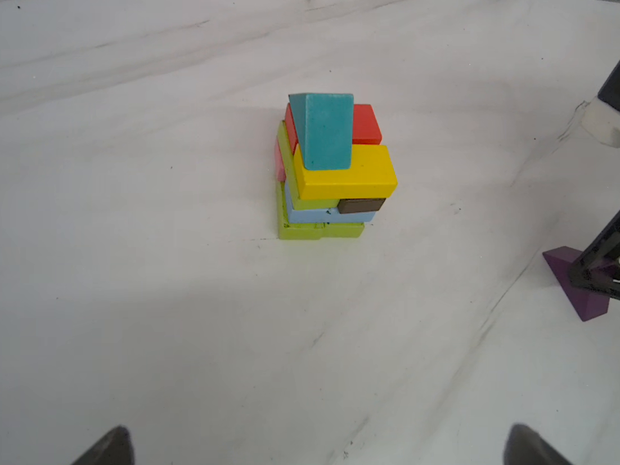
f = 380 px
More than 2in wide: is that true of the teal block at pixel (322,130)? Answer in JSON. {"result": false}
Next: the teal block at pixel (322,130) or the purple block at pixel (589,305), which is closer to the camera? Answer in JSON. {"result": "teal block"}
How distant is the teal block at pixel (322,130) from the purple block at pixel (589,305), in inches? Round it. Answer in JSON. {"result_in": 10}
